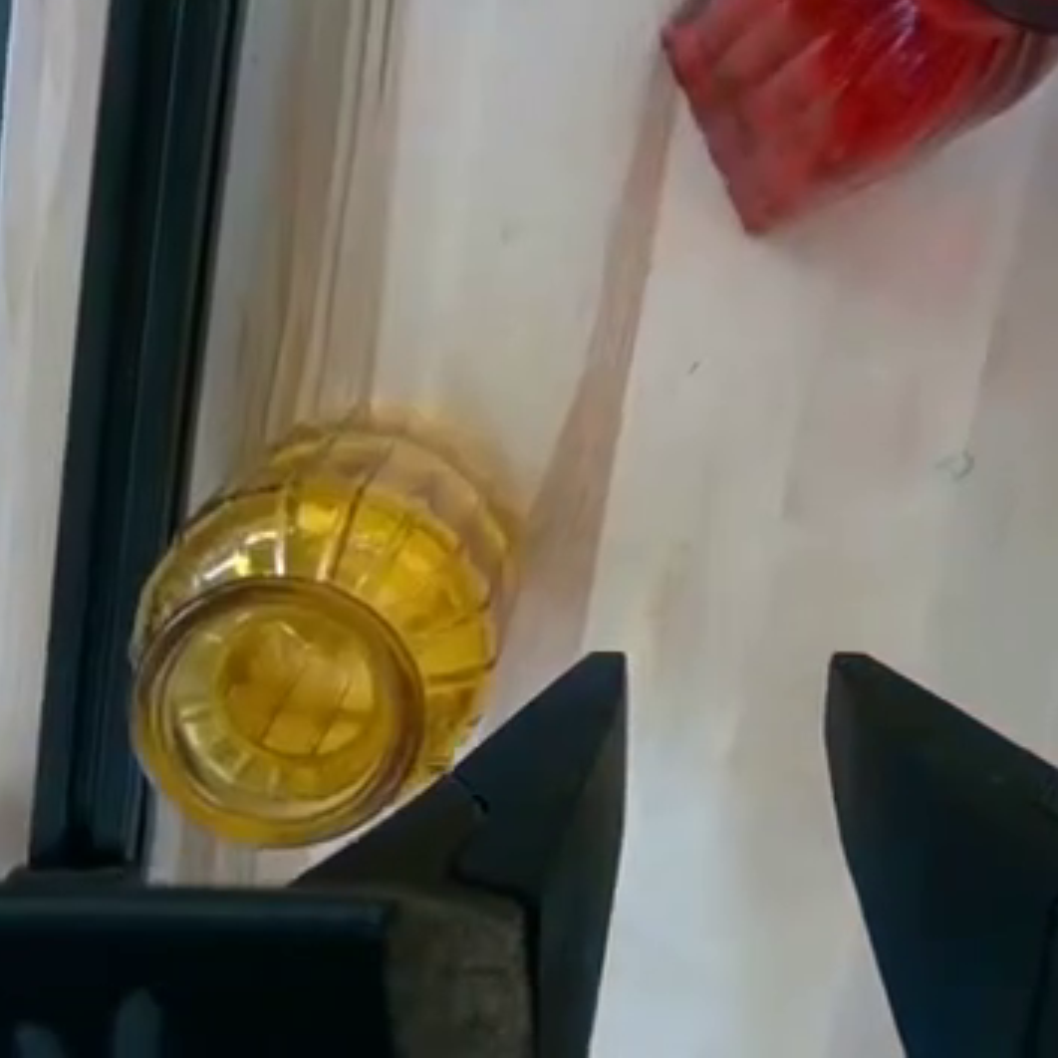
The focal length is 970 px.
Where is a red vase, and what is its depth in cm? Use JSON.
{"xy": [835, 73], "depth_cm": 16.0}
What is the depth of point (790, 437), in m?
0.24
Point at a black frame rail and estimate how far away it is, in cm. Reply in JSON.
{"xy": [85, 703], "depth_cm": 21.6}
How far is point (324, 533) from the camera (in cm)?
13.5
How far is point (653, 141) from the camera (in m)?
0.22
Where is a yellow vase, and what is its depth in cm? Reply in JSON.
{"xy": [330, 584], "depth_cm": 12.5}
